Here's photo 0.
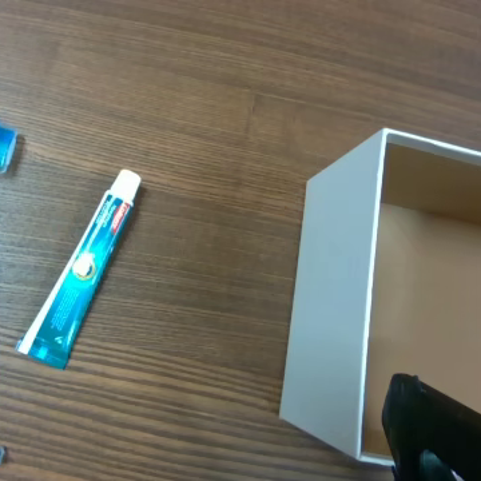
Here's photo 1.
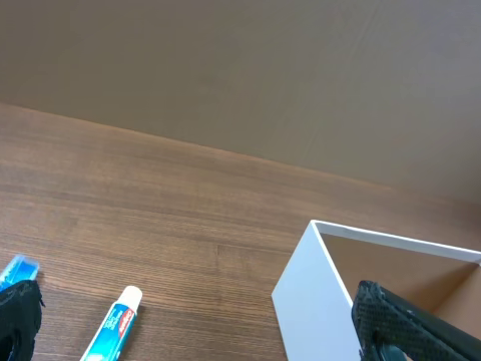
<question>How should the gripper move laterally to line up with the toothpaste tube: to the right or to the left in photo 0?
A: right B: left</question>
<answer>B</answer>
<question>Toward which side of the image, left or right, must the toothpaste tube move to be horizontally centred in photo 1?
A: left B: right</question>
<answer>B</answer>
